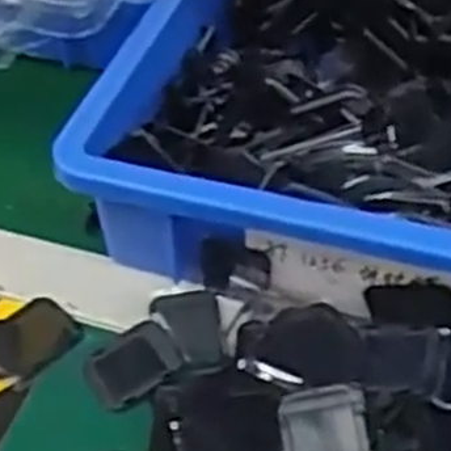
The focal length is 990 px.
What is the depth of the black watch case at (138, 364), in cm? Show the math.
Opposite edges: (93, 391), (171, 337)
Real size ≈ 4.3 cm
Apparent size = sqrt((171 - 93)^2 + (391 - 337)^2) = 95 px
Distance from the camera = focal length * real size / apparent size = 990 * 4.3 / 95 = 44.8 cm
